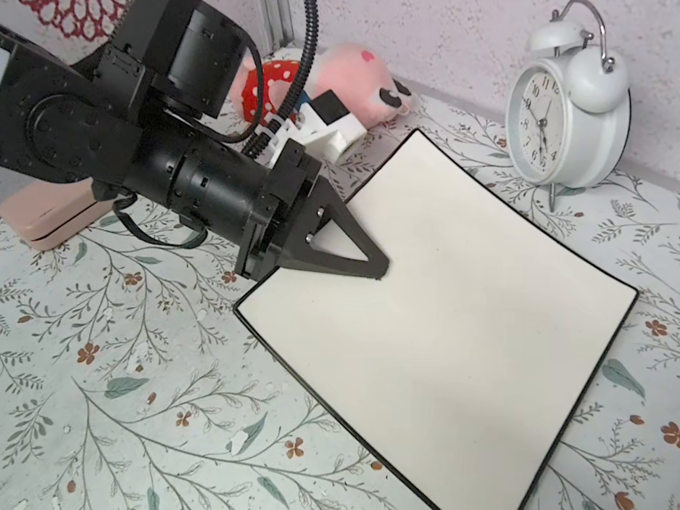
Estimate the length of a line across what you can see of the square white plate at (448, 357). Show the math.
Real size ~ 20.9 cm
Opposite edges: (359, 439), (522, 217)
Apparent size = sqrt((522 - 359)**2 + (439 - 217)**2) = 275 px
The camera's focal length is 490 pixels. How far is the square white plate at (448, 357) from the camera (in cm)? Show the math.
Depth = focal length * real size / apparent size = 490 * 20.9 / 275 = 37.2 cm
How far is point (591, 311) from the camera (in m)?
0.374
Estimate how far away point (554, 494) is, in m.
0.304
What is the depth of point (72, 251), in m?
0.476
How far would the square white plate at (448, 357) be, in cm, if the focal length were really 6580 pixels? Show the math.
Depth = focal length * real size / apparent size = 6580 * 20.9 / 275 = 500.1 cm
